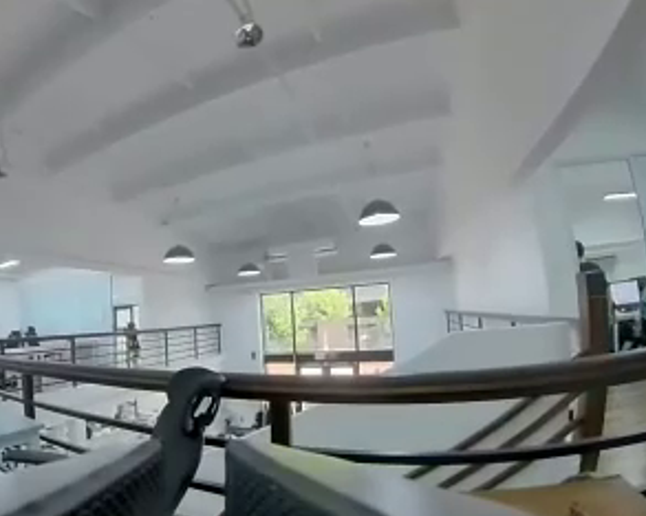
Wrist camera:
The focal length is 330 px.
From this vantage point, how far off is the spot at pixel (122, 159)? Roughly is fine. Its depth is about 411 centimetres.
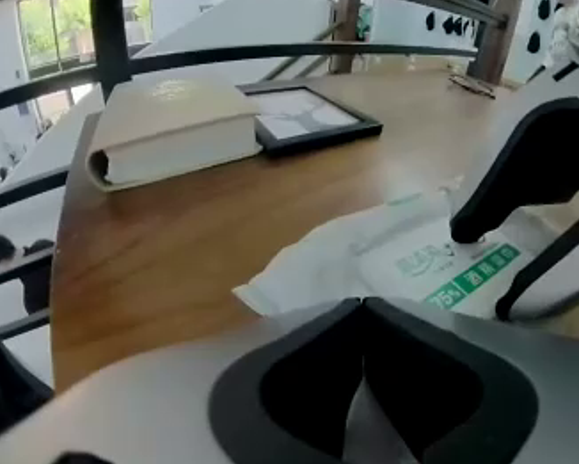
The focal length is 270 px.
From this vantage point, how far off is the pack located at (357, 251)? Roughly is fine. Its depth is about 14 centimetres.
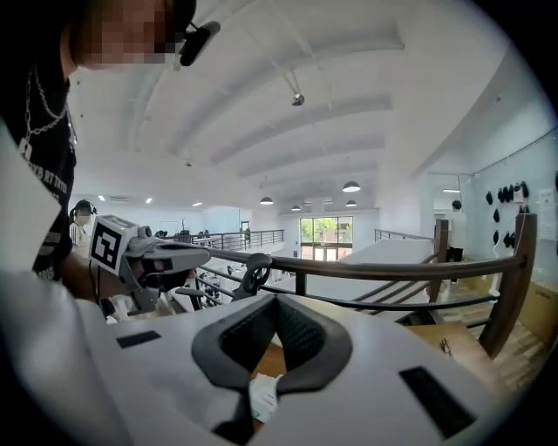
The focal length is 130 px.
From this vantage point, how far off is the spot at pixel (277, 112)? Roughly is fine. Its depth is about 236 centimetres.
